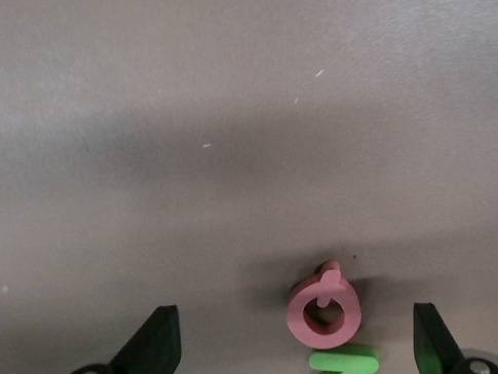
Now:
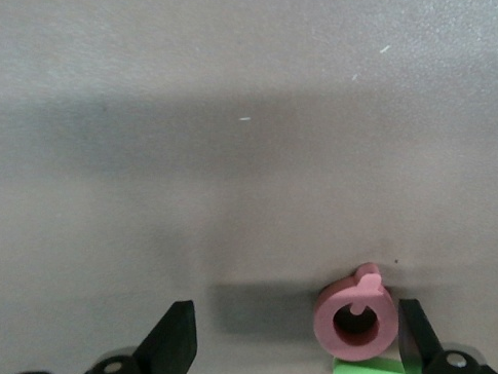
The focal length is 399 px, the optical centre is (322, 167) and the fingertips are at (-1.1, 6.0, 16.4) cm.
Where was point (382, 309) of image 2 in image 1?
[345, 301]
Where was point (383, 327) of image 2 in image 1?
[348, 316]
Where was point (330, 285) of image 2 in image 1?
[299, 282]
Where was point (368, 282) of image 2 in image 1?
[329, 277]
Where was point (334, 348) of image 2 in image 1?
[307, 339]
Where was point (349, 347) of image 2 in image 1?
[320, 337]
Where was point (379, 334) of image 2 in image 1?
[345, 323]
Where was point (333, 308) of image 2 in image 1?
[302, 303]
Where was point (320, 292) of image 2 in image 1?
[291, 289]
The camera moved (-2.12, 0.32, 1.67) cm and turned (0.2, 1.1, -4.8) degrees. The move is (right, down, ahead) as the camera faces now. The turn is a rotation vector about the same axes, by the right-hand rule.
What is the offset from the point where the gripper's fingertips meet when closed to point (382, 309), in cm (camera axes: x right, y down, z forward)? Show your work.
In image 1: (345, 301)
Lens distortion: small
With the camera's turn undone = (345, 301) rotated by (-0.2, -1.1, 4.8) degrees = (326, 304)
Disparity in x = 326 - 382 = -56 px
Pixels from centre = 326 - 322 = 4 px
Depth = (focal length · move right - pixels from centre · move ahead) / disparity = (399 · (-2.12) - 4 · 1.67) / (-56) = (-845.88 - 6.68) / (-56) = -852.56 / (-56) = 15.2 cm
Right of the camera = (x - centre x) · depth / focal length = (382 - 322) · 15.2 / 399 = 2.3 cm
Down from the camera = (y - centre y) · depth / focal length = (309 - 167) · 15.2 / 399 = 5.4 cm
Offset = (right, down, depth) - fingertips = (2.3, 5.4, 15.2) - (-1.1, 6.0, 16.4) = (3.4, -0.6, -1.2) cm
Between the fingers? maybe
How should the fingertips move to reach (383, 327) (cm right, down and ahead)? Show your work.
In image 1: (348, 316)
Lens distortion: small
With the camera's turn undone = (348, 316) rotated by (-0.2, -1.1, 4.8) degrees = (328, 319)
Disparity in x = 328 - 383 = -55 px
Pixels from centre = 328 - 322 = 6 px
Depth = (focal length · move right - pixels from centre · move ahead) / disparity = (399 · (-2.12) - 6 · 1.67) / (-55) = (-845.88 - 10.02) / (-55) = -855.9 / (-55) = 15.6 cm
Right of the camera = (x - centre x) · depth / focal length = (383 - 322) · 15.6 / 399 = 2.4 cm
Down from the camera = (y - centre y) · depth / focal length = (327 - 167) · 15.6 / 399 = 6.3 cm
Offset = (right, down, depth) - fingertips = (2.4, 6.3, 15.6) - (-1.1, 6.0, 16.4) = (3.5, 0.3, -0.8) cm
Between the fingers? maybe
